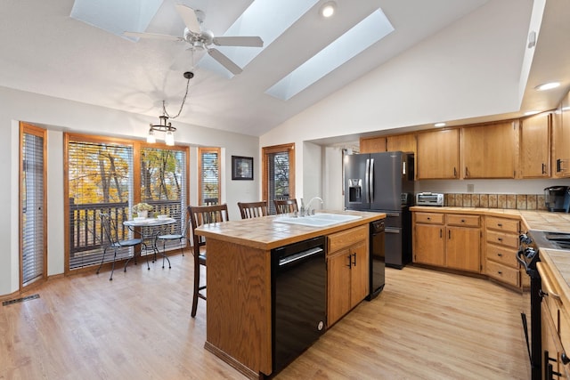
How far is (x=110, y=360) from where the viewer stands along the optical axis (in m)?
1.88

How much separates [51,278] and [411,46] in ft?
19.4

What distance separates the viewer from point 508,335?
7.16 ft

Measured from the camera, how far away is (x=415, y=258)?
397cm

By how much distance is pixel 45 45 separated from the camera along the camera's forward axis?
99.1 inches

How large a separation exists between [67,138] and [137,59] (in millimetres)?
1756

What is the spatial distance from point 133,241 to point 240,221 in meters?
2.25

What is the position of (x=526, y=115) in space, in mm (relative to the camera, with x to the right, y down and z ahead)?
(2997, -927, 3291)

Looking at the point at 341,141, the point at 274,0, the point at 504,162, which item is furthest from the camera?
the point at 341,141

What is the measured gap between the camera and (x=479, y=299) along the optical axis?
9.43 feet

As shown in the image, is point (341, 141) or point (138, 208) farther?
point (341, 141)

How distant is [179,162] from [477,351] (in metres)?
4.78

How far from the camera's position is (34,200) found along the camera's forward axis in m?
3.32

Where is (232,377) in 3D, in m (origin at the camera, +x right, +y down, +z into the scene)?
(-0.34, 1.21, 1.71)

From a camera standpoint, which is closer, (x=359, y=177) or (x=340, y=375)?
(x=340, y=375)

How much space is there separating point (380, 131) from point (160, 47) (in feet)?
10.6

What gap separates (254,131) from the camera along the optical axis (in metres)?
5.52

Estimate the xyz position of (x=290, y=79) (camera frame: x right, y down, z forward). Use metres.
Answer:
(0.10, -1.85, 4.44)

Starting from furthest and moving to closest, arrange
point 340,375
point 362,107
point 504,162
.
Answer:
point 362,107 → point 504,162 → point 340,375

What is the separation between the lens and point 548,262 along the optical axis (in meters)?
1.21

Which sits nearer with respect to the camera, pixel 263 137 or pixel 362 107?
pixel 362 107

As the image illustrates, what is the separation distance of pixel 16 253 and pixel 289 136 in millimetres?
4310

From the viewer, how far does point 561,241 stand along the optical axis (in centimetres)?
169
